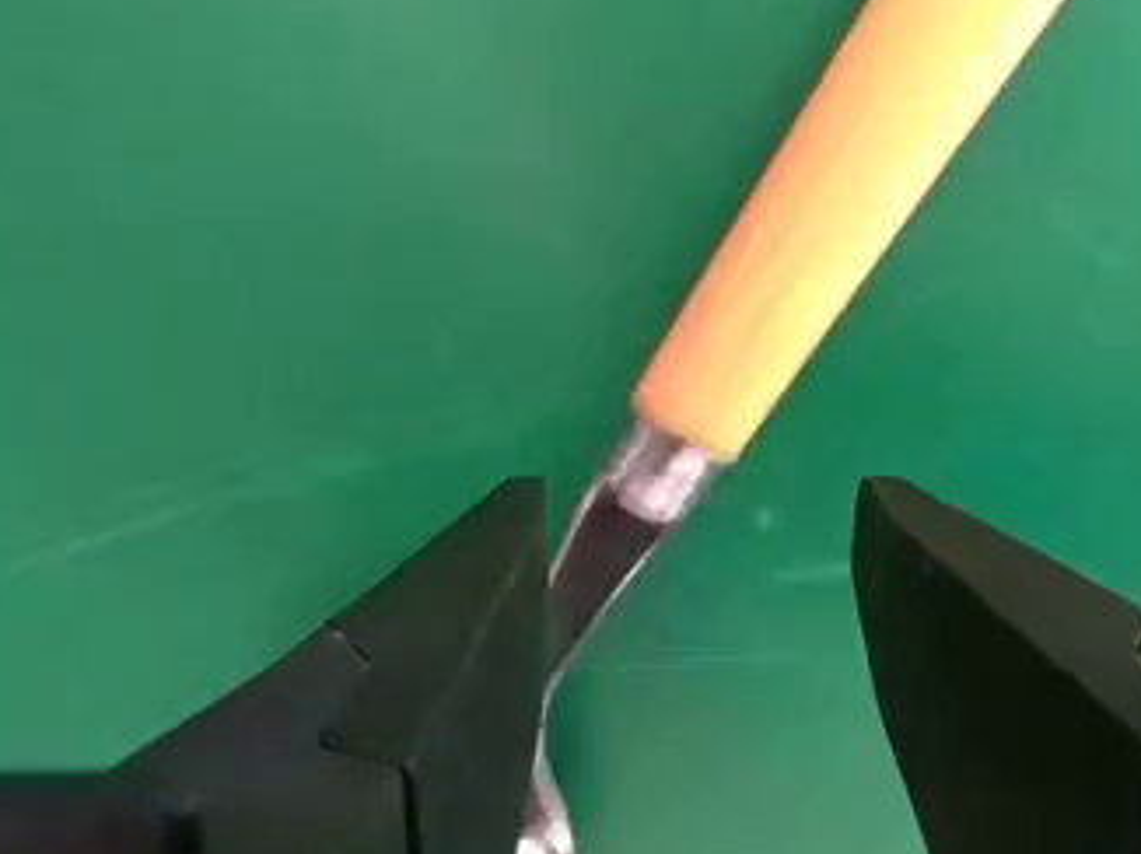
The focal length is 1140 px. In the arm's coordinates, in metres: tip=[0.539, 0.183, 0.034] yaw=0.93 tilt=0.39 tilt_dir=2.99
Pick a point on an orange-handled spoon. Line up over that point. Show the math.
Orange-handled spoon: pixel (925, 99)
Going straight down, the gripper lands at: (743, 508)
Error right in the image ≈ 0.018 m
Error up in the image ≈ 0.042 m
Image right, in the arm's axes = (cos(yaw), sin(yaw)) = (cos(0.93), sin(0.93)) = (0.598, 0.802)
Image up, in the arm's axes = (-sin(yaw), cos(yaw)) = (-0.802, 0.598)
Move = error right × image right + error up × image up = 0.018 × (0.598, 0.802) + 0.042 × (-0.802, 0.598) = (-0.023, 0.040) m
New position = tip + move = (0.539, 0.183) + (-0.023, 0.040) = (0.516, 0.223) m
Length of the move = √((-0.023)² + 0.040²) = 0.046 m
Lined up before the move (within 0.02 m)? 0.046 ≥ 0.02, so no
